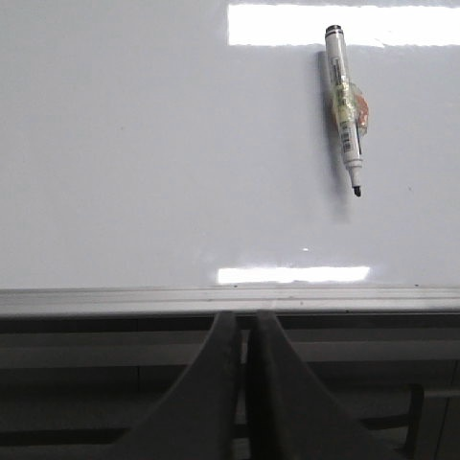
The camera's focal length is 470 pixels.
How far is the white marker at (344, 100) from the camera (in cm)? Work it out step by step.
Actual size ~ 13.2 cm
Opposite edges: (330, 25), (361, 190)
Size in pixels = sqrt((361 - 330)**2 + (190 - 25)**2) = 168 px
Distance from the camera = focal length * actual size / size in pixels = 470 * 13.2 / 168 = 36.9 cm
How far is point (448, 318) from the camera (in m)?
0.35
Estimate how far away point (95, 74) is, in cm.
36.1
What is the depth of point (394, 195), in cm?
36.9
